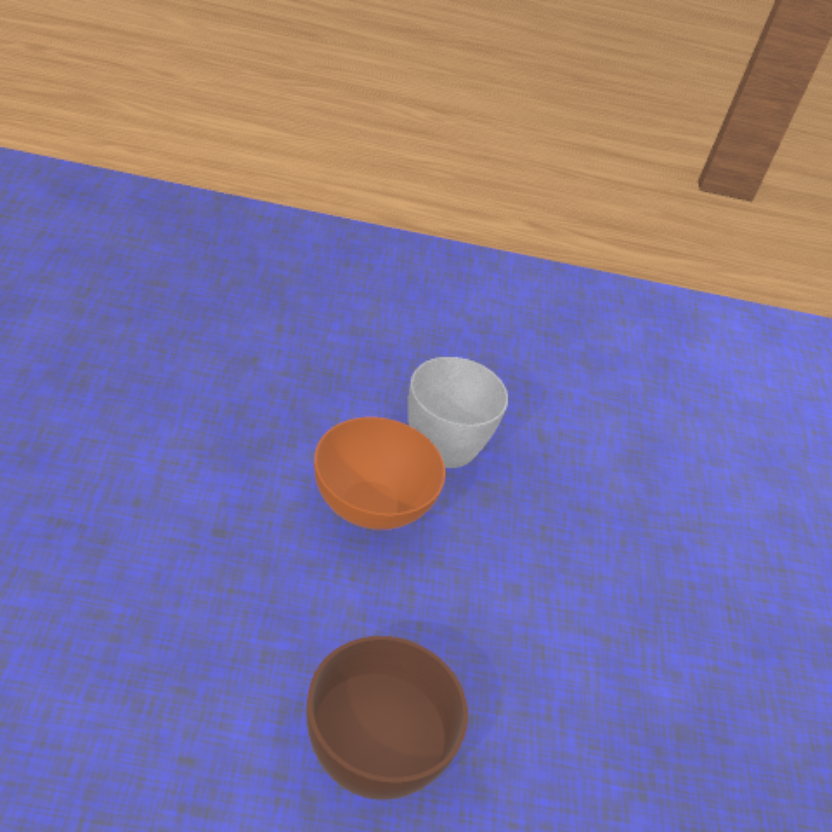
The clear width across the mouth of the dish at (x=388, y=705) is 9.6 centimeters.
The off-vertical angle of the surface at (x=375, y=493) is 89 deg.
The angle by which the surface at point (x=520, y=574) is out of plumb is 90 deg.
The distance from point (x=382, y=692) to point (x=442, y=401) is 28.3 centimeters.
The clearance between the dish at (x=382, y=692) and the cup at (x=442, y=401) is 19.1 centimeters.
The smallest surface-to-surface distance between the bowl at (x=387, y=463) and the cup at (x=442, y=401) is 0.9 centimeters.
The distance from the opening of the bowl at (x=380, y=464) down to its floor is 4.4 centimeters.
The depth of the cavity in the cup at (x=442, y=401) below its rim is 5.7 centimeters.
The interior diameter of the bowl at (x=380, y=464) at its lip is 9.7 centimeters.
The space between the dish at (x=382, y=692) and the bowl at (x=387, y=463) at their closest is 9.9 centimeters.
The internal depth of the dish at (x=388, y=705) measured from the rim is 3.3 centimeters.
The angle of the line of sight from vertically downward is 47 deg.
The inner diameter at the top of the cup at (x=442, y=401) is 7.7 centimeters.
